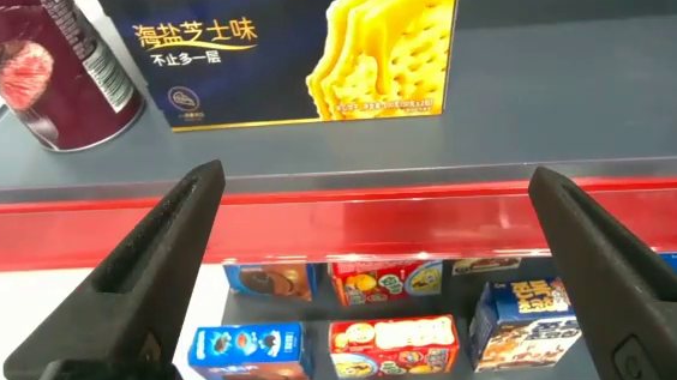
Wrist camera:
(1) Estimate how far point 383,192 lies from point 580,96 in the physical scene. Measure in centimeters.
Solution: 13.3 cm
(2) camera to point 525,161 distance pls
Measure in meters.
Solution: 0.199 m
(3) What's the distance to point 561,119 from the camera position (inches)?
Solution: 8.5 in
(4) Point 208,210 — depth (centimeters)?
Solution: 11.3 cm
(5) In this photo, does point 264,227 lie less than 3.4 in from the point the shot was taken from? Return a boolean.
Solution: false
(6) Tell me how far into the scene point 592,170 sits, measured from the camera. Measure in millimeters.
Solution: 196 mm
